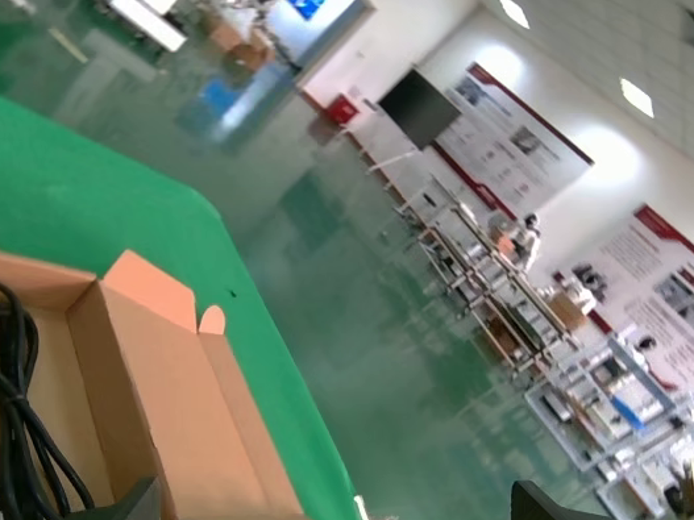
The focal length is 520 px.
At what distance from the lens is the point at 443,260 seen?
545.1 centimetres

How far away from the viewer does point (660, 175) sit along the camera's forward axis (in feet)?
16.263

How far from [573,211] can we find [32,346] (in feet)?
17.528

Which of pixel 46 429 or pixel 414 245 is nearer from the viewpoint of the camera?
pixel 46 429

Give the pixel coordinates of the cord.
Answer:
(8, 402)

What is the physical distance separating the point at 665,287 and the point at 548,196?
1349 millimetres

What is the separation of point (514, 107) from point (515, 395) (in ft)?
10.447

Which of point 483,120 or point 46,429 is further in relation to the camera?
point 483,120

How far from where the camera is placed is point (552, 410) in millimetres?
4383

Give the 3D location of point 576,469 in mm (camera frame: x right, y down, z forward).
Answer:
(1717, 1573, 3863)

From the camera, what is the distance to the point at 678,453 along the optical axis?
3.810 meters

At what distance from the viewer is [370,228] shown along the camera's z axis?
4739 mm

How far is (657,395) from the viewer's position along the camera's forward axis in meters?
4.054

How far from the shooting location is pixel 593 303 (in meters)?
4.422

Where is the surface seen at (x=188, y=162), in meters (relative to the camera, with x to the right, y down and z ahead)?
(-0.950, -0.584, 3.078)

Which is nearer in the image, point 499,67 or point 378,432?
point 378,432

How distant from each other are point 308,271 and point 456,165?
3211mm

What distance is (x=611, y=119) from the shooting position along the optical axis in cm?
530.0
